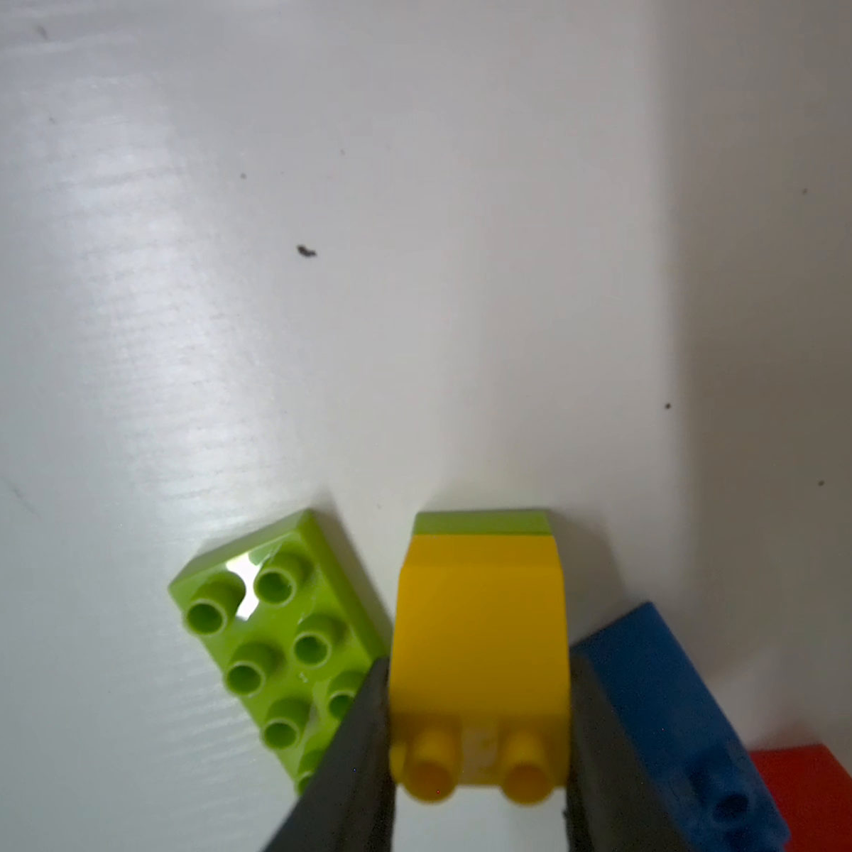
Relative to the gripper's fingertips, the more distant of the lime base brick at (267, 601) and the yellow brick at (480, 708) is the lime base brick.
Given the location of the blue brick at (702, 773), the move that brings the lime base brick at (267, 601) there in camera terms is 8.9 centimeters to the right, 3.0 centimeters down and 0.6 centimeters back.
